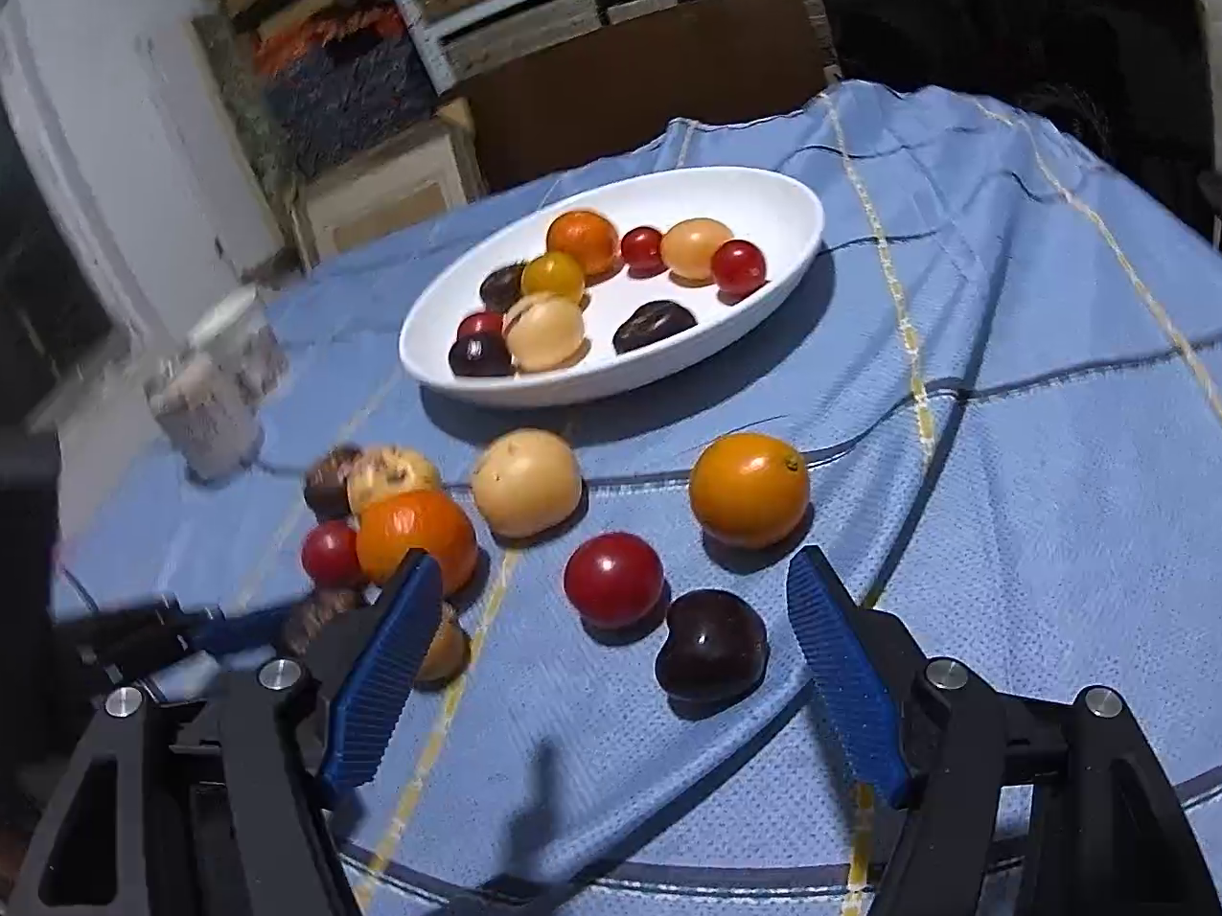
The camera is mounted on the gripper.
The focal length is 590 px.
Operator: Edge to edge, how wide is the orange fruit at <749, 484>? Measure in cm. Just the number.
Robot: 3.7
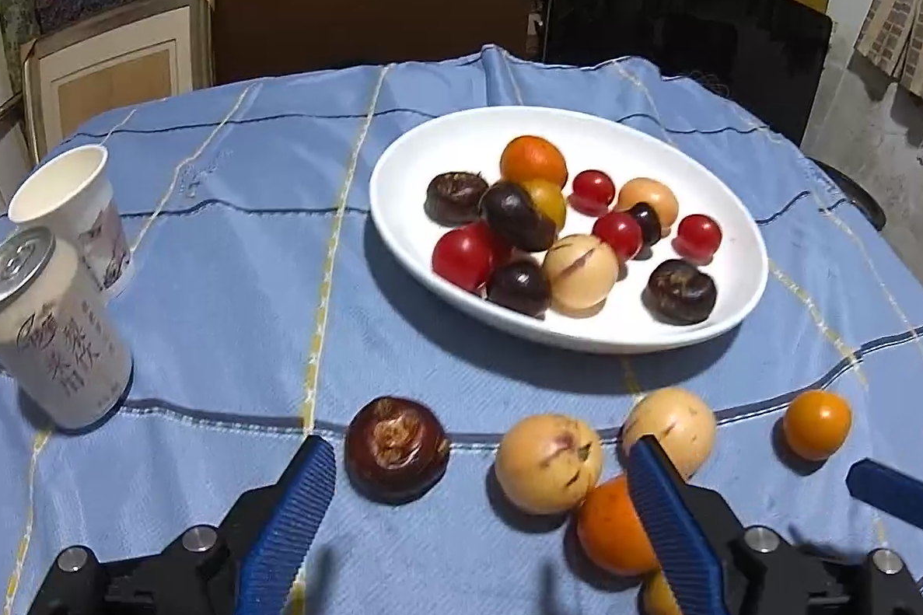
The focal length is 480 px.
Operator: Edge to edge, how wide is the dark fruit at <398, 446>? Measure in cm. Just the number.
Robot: 4.1
